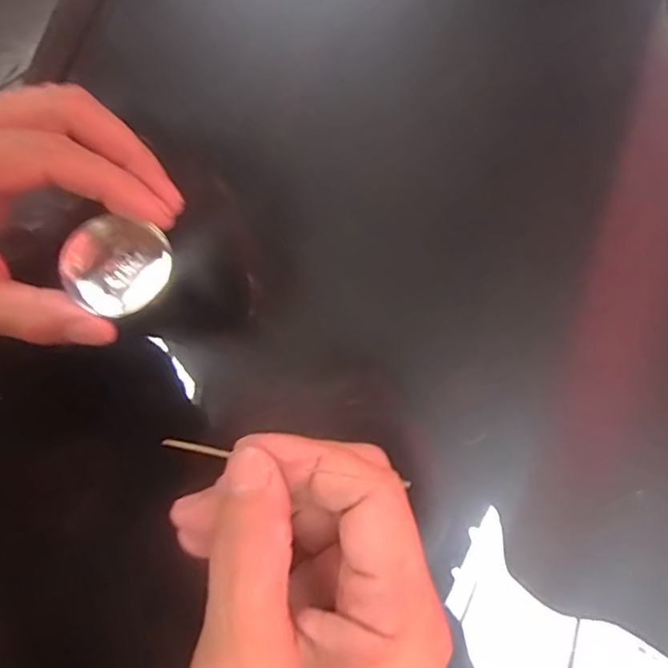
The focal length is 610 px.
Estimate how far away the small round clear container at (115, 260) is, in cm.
23.5
